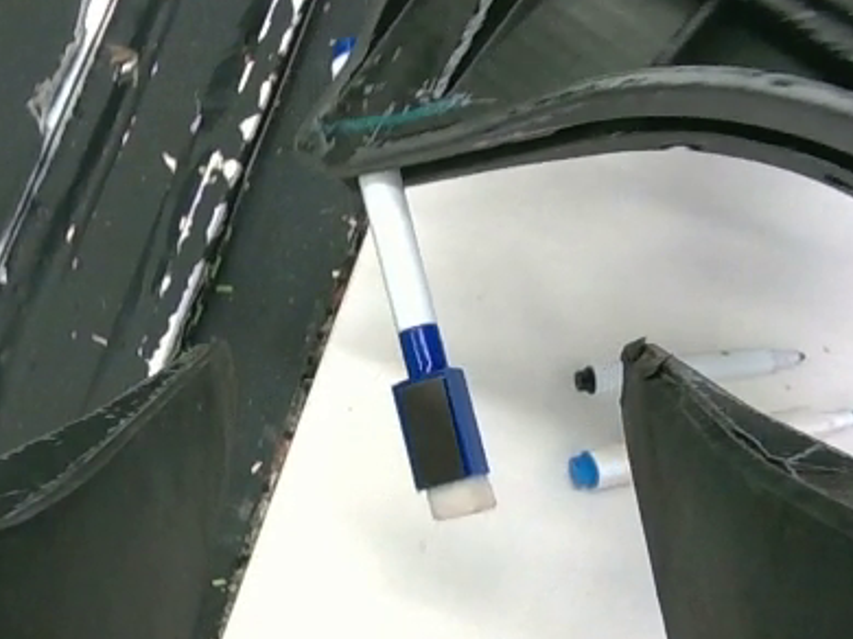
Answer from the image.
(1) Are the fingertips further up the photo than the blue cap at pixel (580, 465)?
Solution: Yes.
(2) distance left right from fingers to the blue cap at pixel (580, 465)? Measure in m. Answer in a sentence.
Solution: To line the gripper up with the blue cap at pixel (580, 465), it needs to move 0.050 m to the right.
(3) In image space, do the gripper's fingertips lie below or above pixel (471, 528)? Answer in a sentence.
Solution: The gripper's fingertips appear above pixel (471, 528) in the picture.
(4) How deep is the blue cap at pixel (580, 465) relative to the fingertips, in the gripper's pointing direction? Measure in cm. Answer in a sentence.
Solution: Measured along the approach axis, the fingertips are short of the blue cap at pixel (580, 465) by 4.4 cm.
